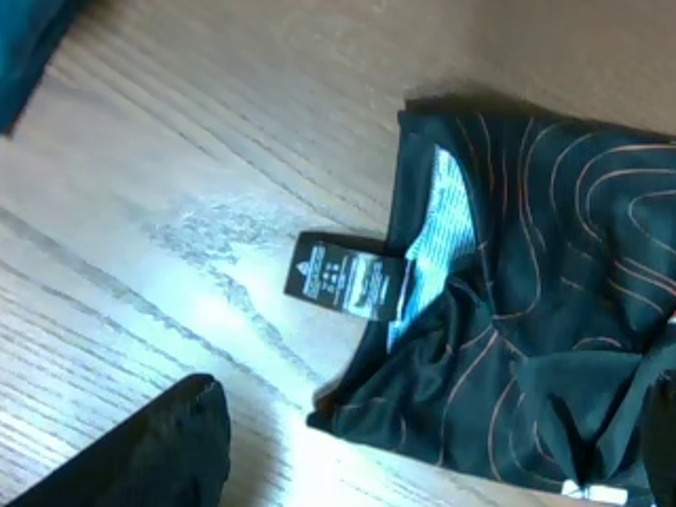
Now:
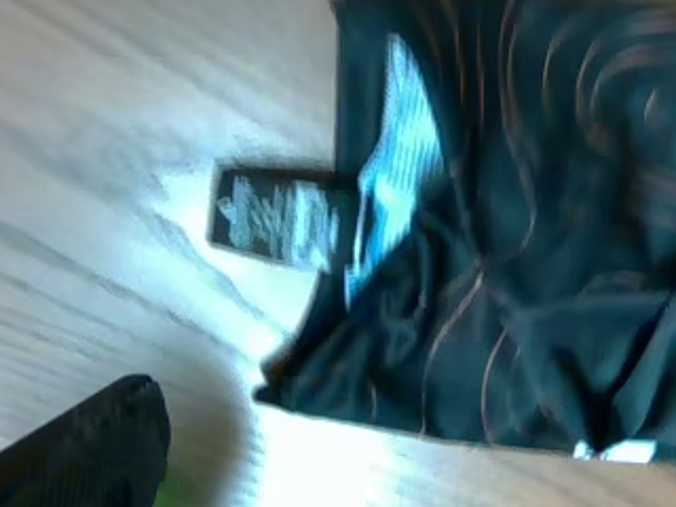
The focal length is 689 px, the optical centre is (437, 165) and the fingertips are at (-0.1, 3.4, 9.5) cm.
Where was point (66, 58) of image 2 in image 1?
[175, 153]
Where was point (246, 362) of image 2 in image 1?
[283, 401]
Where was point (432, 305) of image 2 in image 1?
[455, 354]
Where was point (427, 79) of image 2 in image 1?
[466, 176]
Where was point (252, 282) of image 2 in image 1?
[296, 333]
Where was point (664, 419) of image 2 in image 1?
[635, 464]
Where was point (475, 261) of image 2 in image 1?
[493, 319]
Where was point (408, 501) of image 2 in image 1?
out of view
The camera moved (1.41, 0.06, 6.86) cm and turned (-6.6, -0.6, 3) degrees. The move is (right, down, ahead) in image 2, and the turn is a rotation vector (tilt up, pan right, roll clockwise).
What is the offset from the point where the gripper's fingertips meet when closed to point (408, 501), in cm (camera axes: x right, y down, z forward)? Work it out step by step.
In image 1: out of view, so can't triangulate
Depth by eye ≈ 27.7 cm
Right of the camera = (x - centre x) * depth / focal length = (408 - 437) * 27.7 / 689 = -1.2 cm
Down from the camera = (y - centre y) * depth / focal length = (501 - 165) * 27.7 / 689 = 13.5 cm
From the fingertips = (right, down, depth) - fingertips = (-1.2, 13.5, 27.7) - (-0.1, 3.4, 9.5) = (-1.1, 10.1, 18.2) cm
Is that point where the fingertips would close? no
